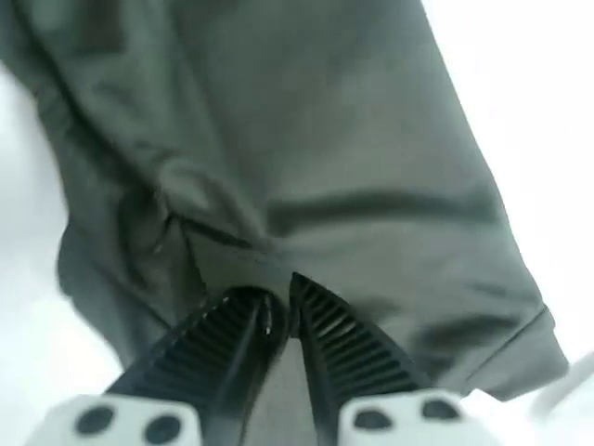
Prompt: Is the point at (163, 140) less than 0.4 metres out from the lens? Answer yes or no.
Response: yes

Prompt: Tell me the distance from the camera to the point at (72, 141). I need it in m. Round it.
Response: about 0.15 metres

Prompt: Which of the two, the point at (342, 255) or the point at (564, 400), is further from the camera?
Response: the point at (564, 400)

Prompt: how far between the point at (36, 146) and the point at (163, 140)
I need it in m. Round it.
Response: about 0.05 metres

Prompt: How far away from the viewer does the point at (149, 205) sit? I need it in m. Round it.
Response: about 0.16 metres

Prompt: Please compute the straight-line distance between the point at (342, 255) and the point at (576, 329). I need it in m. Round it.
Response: about 0.13 metres

